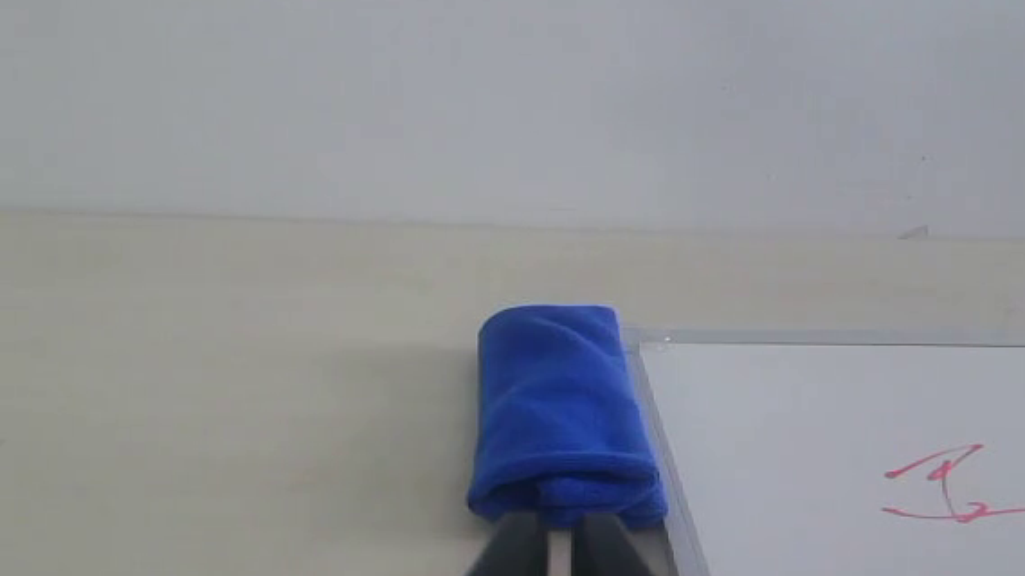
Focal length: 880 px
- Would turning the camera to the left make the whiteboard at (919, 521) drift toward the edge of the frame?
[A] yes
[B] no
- A
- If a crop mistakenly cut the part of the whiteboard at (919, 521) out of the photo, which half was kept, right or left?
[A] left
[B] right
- A
